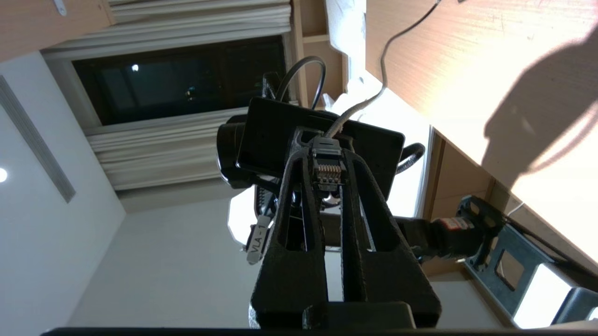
> please estimate depth for point (408,51)
Tell me briefly.
Approximately 31.3 in.
> How far away does point (519,51) sit from the point where this was shot? Tell me briefly.
Looks like 17.4 in.
> How distant is point (207,93) from point (373,23)? Tell me briefly.
Approximately 77.9 in.
> Which of the two, point (373,23) or point (125,281), is further from the camera? Answer in a sentence.
It's point (125,281).
> which is deeper point (483,154) or point (176,156)
Answer in a sentence.
Point (176,156) is farther.
> Estimate depth: point (207,93). Answer in a sentence.
It's about 105.1 in away.
